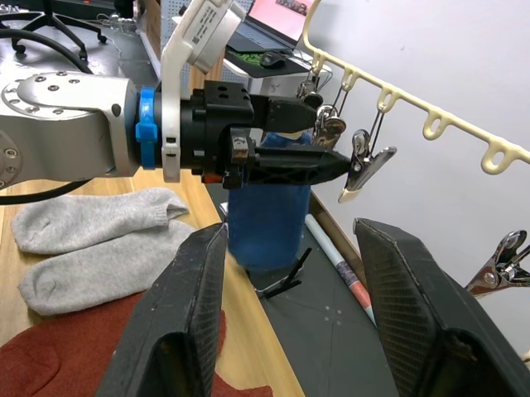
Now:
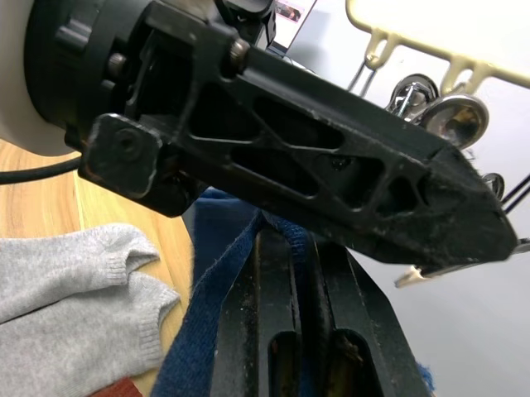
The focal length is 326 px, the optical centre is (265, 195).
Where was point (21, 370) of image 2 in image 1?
[106, 271]
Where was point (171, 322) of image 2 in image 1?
hidden
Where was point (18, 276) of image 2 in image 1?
[96, 219]
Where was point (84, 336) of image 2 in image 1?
[142, 255]
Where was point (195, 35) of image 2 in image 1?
moved
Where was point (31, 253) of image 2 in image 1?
[102, 205]
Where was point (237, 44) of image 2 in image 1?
moved
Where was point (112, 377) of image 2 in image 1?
hidden
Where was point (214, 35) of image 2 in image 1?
moved
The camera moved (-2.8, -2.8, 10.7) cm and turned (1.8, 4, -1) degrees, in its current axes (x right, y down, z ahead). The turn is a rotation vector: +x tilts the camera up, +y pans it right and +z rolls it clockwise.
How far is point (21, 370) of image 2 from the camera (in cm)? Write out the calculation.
Same point in image 1: (106, 271)
Lens distortion: small
Without the rotation = (106, 271) rotated by (-1.8, -4, 1) degrees = (74, 282)
Disparity in y = 282 − 370 = -88 px
Pixels from centre = 282 − 195 = 87 px
Depth = (focal length × move down − pixels from centre × move ahead) ÷ disparity = (326 × (-2.8) − 87 × 10.7) ÷ (-88) = (-912.8 − 930.9) ÷ (-88) = -1843.7 ÷ (-88) = 21.0 cm
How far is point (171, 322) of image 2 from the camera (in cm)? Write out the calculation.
Same point in image 1: hidden, so can't triangulate
Estimated depth ≈ 27.1 cm
